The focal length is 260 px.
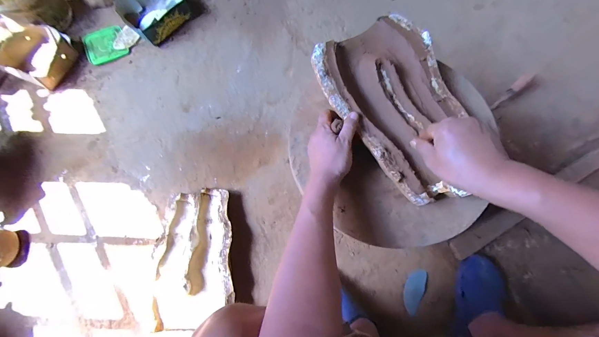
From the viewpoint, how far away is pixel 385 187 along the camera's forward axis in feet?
1.522

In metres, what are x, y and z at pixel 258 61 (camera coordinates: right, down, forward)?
(-0.137, -0.355, 0.853)

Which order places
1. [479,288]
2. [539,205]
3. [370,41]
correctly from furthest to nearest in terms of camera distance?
[479,288], [370,41], [539,205]

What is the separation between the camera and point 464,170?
1.076ft

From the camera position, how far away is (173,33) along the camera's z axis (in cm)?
88.1

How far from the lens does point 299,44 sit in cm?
87.8

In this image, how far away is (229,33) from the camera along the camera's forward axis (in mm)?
878

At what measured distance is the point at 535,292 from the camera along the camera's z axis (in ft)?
2.165

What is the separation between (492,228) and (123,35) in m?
1.291

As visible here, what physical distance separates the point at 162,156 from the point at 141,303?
403 millimetres

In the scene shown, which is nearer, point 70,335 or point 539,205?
point 539,205

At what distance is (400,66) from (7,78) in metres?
1.177

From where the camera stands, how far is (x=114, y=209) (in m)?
0.741

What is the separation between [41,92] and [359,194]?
1042mm

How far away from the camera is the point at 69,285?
0.689 metres

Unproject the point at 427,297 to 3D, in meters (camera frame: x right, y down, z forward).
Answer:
(0.336, 0.339, 0.672)

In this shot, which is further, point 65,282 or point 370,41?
point 65,282

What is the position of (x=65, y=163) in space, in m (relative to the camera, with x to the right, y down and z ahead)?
(-0.710, -0.015, 0.776)

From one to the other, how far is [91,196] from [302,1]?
93.1 cm

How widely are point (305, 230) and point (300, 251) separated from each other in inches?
1.17

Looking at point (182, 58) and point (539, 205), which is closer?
point (539, 205)

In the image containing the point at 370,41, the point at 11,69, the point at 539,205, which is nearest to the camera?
the point at 539,205

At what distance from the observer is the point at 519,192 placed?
0.288m
